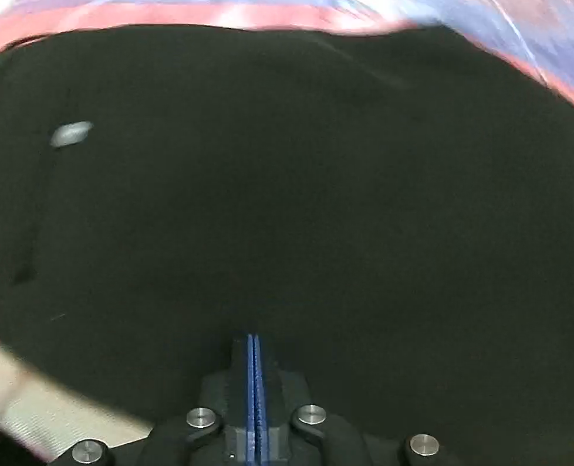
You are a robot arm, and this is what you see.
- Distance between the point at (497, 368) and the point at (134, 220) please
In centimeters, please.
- It's about 15.5 cm.
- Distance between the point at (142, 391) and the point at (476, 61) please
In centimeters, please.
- It's about 24.4 cm.
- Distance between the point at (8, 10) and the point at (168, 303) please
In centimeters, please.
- It's about 48.0 cm.
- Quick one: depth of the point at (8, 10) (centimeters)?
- It's about 29.7 cm away.
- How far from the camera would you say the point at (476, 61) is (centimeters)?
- That's 18.3 cm.
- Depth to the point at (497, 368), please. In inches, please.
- Its depth is about 4.7 in.
